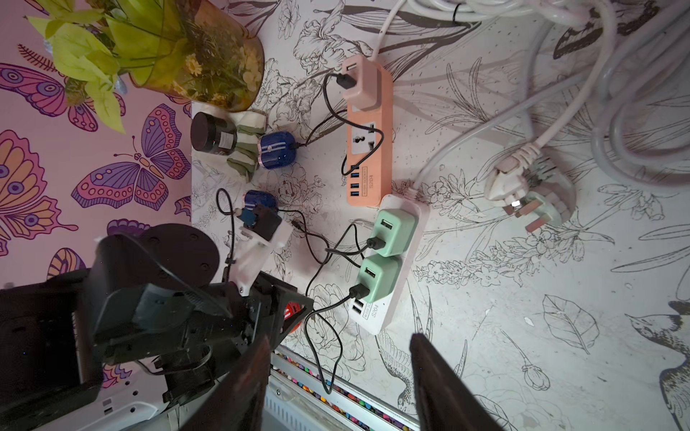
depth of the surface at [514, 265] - 23.8 cm
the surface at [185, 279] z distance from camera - 17.3 cm
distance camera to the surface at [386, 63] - 31.0 cm
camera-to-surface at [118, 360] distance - 18.6 cm
